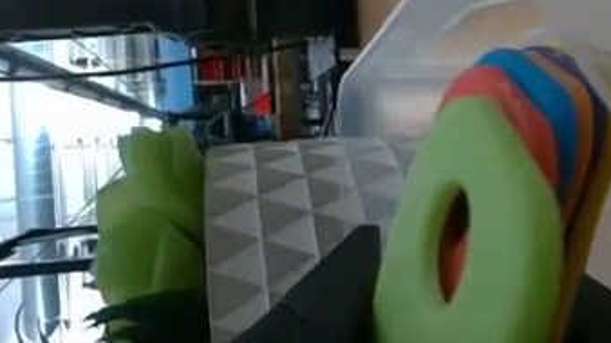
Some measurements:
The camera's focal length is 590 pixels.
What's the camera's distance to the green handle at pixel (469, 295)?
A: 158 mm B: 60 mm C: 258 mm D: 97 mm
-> B
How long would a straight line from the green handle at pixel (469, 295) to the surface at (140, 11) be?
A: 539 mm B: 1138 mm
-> A
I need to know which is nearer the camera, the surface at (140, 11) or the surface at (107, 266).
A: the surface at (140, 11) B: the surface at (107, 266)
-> B
